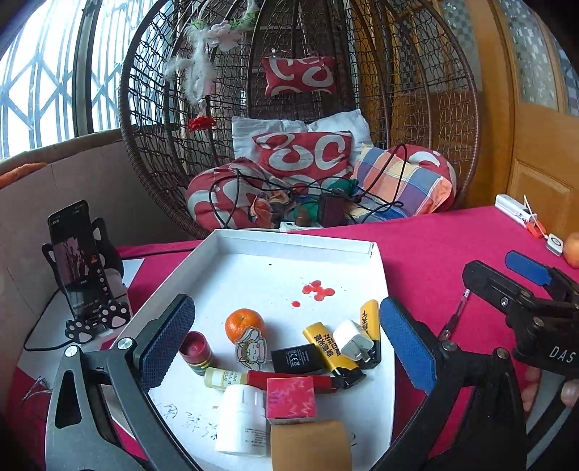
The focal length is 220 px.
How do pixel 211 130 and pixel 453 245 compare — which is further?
pixel 211 130

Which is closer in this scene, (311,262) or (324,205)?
(311,262)

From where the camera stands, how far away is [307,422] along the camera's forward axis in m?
0.11

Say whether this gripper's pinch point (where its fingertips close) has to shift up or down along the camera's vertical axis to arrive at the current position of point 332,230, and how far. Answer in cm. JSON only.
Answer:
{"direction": "up", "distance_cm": 4.6}

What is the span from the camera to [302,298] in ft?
0.87

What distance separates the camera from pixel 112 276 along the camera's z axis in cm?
23.9

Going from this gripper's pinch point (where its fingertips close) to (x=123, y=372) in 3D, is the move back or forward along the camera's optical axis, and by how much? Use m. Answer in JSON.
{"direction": "back", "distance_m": 0.083}

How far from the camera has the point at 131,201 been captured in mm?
556

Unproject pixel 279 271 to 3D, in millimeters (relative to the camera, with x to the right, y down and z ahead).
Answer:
(-11, 49, 312)

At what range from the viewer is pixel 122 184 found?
512 mm

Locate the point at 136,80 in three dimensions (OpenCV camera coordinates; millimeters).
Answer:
(-356, -370, 339)

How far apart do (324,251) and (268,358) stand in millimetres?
176

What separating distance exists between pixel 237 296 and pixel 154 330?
8.00 inches

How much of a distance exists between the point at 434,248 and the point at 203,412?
0.40 m

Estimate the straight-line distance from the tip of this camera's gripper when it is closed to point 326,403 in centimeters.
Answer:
11.4

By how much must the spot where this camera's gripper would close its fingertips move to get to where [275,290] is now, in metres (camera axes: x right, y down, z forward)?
(-0.014, 0.034, 0.149)

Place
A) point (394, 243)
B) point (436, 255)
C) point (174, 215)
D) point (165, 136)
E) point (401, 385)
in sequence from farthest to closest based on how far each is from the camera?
point (165, 136), point (174, 215), point (394, 243), point (436, 255), point (401, 385)

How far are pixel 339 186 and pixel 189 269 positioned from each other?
0.52 metres

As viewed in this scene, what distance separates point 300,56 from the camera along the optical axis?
72.1cm

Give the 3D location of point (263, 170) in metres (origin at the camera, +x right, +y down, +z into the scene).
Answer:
(-0.077, -0.224, 0.725)

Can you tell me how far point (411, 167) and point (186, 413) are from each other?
643 mm

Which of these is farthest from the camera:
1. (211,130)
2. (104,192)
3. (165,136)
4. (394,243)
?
(211,130)

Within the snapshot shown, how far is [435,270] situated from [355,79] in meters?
0.96

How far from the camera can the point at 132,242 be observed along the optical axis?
543mm

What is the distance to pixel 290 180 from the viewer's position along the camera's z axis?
2.411 ft

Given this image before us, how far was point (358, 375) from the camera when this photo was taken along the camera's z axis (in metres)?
0.16

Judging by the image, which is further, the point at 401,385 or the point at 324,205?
the point at 324,205
